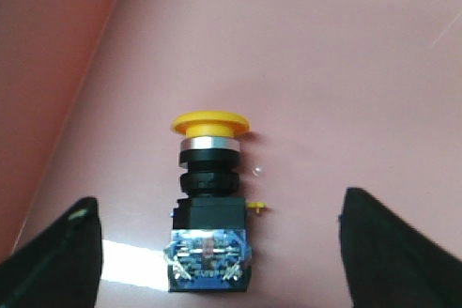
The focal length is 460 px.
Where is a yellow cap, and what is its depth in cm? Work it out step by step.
Pixel: (193, 124)
Edges: (172, 124), (249, 124)
Size in the image = 249 - 172 = 77 px
Physical size: about 3.7 cm
Depth = focal length * physical size / size in the image = 460 * 3.7 / 77 = 22.1 cm
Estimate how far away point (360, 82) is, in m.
0.261
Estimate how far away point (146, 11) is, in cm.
28.1
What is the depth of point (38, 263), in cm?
8.2
